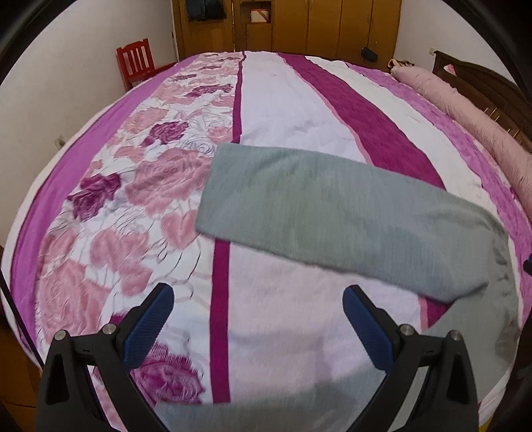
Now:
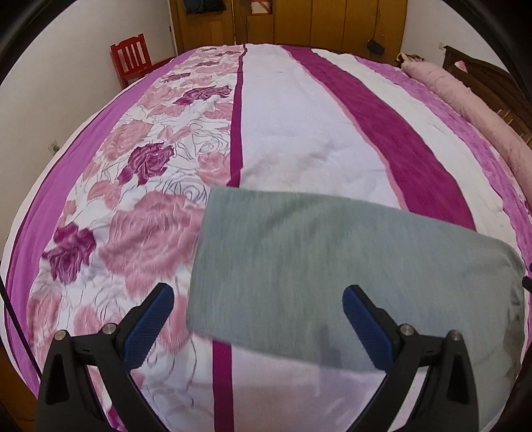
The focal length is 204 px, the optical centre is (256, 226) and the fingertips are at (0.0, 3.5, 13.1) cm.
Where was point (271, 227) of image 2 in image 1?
[262, 167]
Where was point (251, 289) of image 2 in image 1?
[247, 203]
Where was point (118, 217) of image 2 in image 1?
[143, 165]
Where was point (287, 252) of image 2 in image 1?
[274, 182]
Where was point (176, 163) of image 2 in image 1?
[191, 131]
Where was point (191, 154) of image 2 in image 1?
[202, 127]
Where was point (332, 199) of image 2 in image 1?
[308, 152]
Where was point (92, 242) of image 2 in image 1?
[118, 184]
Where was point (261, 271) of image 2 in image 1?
[254, 193]
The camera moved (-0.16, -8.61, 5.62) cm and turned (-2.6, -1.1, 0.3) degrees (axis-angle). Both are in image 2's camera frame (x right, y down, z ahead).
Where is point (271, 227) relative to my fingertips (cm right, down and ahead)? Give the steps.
Same point in image 1: (262, 167)
Lens distortion: small
Corrected for the turn = (262, 167) rotated by (2.6, 1.1, -0.3) degrees = (266, 157)
Parallax in y = 157 - 227 = -70 px
Pixels from centre = 157 - 226 = -69 px
Depth = (focal length * move down - pixels from centre * move ahead) / parallax = (204 * (-8.61) - (-69) * 5.62) / (-70) = (-1756.44 - (-387.78)) / (-70) = -1368.66 / (-70) = 19.6 cm
Right of the camera = (x - centre x) * depth / focal length = (271 - 256) * 19.6 / 204 = 1.4 cm
Down from the camera = (y - centre y) * depth / focal length = (227 - 226) * 19.6 / 204 = 0.1 cm
Offset = (right, down, depth) - fingertips = (1.4, 0.1, 19.6) - (0.0, 3.5, 13.1) = (1.4, -3.4, 6.5) cm
Between the fingers? no
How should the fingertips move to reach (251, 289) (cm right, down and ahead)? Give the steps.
Same point in image 1: (247, 203)
Lens distortion: small
Corrected for the turn = (247, 203) rotated by (2.6, 1.1, -0.3) degrees = (251, 194)
Parallax in y = 194 - 289 = -95 px
Pixels from centre = 194 - 226 = -32 px
Depth = (focal length * move down - pixels from centre * move ahead) / parallax = (204 * (-8.61) - (-32) * 5.62) / (-95) = (-1756.44 - (-179.84)) / (-95) = -1576.6 / (-95) = 16.6 cm
Right of the camera: about -0.4 cm
Down from the camera: about 5.3 cm
Offset = (right, down, depth) - fingertips = (-0.4, 5.3, 16.6) - (0.0, 3.5, 13.1) = (-0.4, 1.8, 3.5) cm
Between the fingers? no
